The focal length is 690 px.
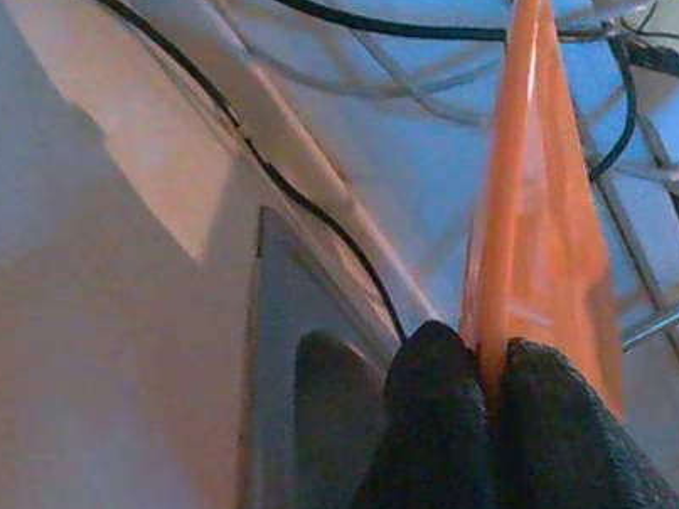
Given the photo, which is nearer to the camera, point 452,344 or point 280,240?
point 452,344

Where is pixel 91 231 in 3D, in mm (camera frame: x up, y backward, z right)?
(7, -236, -80)

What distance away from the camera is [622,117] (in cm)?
46.0

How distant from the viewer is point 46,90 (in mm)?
266

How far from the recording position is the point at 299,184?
0.48 meters

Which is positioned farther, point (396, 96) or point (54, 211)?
point (396, 96)

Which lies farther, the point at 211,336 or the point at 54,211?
the point at 211,336

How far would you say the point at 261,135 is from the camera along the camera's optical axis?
0.46 meters

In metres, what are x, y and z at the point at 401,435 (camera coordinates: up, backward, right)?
(-0.019, -0.070, 0.007)

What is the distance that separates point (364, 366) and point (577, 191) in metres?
0.26

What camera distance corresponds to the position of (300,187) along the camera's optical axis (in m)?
0.48

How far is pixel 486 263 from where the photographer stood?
0.09 meters

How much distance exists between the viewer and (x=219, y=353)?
0.26 meters

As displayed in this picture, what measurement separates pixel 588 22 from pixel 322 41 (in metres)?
0.17

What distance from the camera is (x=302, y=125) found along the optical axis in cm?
47.9

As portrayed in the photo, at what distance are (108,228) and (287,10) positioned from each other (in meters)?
0.25

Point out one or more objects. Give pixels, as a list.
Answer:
- orange plate [528, 230]

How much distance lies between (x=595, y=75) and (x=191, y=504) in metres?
0.39
